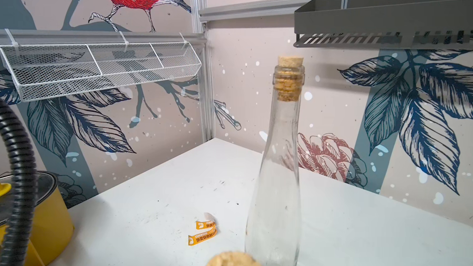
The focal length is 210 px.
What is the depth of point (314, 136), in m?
0.651
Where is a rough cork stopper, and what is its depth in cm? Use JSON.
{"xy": [289, 74], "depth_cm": 18.9}
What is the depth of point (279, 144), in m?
0.221
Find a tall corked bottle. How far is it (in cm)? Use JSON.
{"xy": [272, 239], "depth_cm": 25.4}
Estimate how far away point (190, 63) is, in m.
0.682
